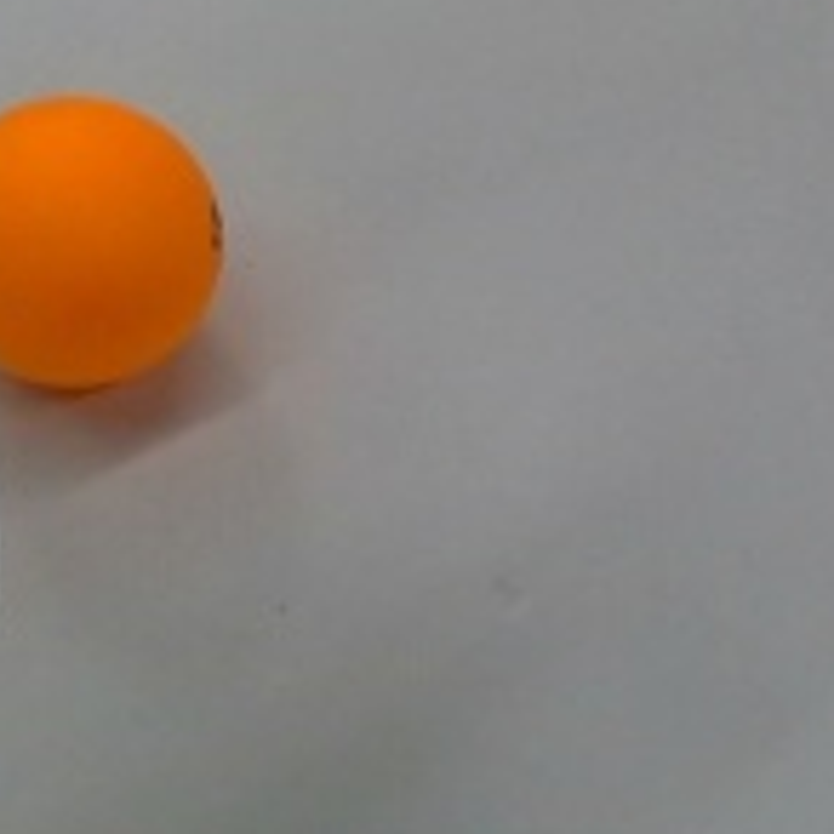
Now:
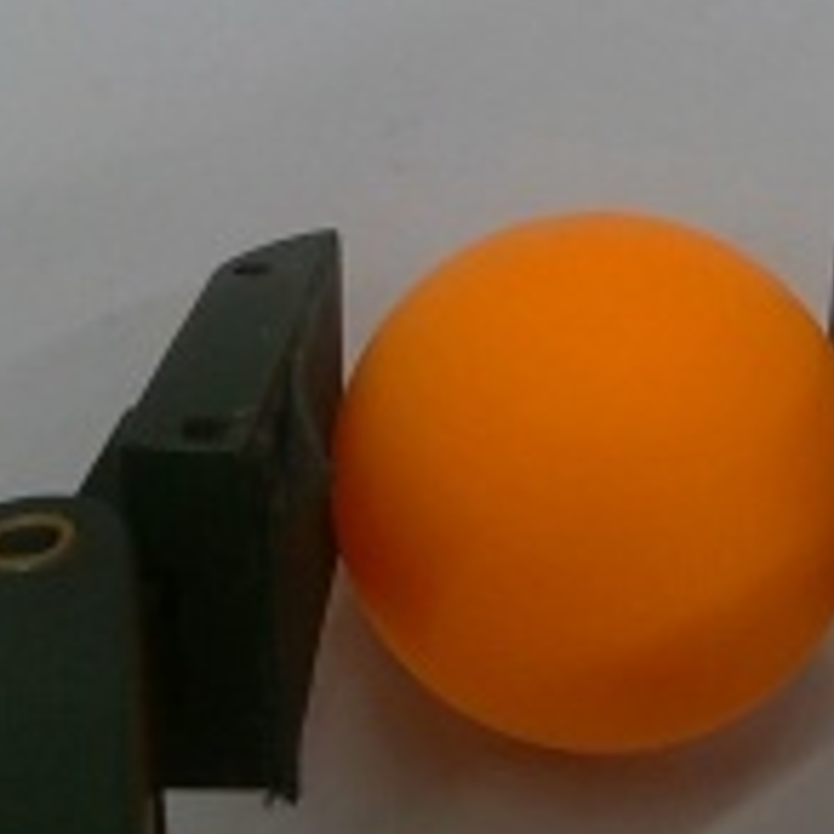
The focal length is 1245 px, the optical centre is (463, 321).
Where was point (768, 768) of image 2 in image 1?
[251, 419]
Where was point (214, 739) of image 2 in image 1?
on the gripper
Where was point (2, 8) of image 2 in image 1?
out of view
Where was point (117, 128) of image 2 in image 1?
out of view
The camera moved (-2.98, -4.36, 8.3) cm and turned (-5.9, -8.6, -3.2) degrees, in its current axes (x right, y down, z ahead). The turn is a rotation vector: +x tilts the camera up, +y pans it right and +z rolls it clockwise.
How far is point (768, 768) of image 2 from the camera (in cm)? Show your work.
Same point in image 1: (251, 419)
Lens distortion: small
Corrected for the turn = (251, 419) rotated by (5.9, 8.6, 3.2) degrees = (439, 283)
Shift in y = 283 − 768 = -485 px
Pixels from centre = 283 − 321 = -38 px
Depth = (focal length × move down − pixels from centre × move ahead) ÷ shift = (1245 × (-4.36) − (-38) × 8.3) ÷ (-485) = (-5428.2 − (-315.4)) ÷ (-485) = -5112.8 ÷ (-485) = 10.5 cm
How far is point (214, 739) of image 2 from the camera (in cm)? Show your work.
Same point in image 1: it moves with the camera, so can't triangulate
Depth by eye ≈ 7.8 cm
